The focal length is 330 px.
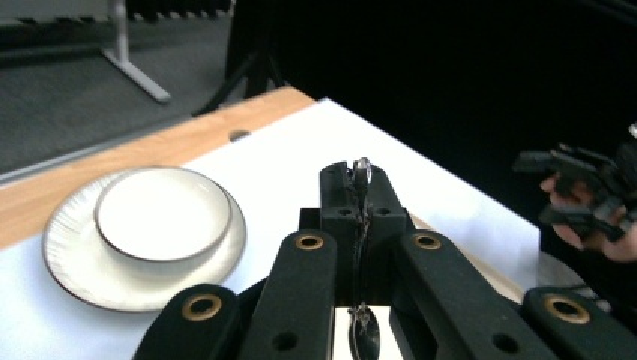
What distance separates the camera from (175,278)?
314 mm

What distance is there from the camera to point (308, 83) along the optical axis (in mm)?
1516

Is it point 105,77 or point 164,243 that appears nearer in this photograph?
point 164,243

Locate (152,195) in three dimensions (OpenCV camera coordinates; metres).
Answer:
(-0.168, 0.015, 0.329)

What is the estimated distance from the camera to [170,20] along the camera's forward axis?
7.443ft

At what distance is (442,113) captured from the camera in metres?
1.122

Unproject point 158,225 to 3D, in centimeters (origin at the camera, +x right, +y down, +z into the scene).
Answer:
(-16.0, 4.5, 32.4)

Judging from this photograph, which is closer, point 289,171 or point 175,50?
point 289,171

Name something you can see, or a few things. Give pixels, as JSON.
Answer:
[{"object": "thin handle", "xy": [361, 180]}]

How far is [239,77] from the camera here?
62.50 inches

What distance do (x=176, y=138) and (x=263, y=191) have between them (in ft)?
0.572

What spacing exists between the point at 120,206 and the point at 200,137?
0.802ft

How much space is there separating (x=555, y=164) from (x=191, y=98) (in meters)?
1.634

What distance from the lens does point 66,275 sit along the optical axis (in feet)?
0.909

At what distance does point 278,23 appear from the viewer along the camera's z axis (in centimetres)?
152.1

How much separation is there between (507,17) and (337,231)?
110.2cm

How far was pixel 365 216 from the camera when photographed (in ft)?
0.269

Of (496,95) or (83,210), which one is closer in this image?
(83,210)
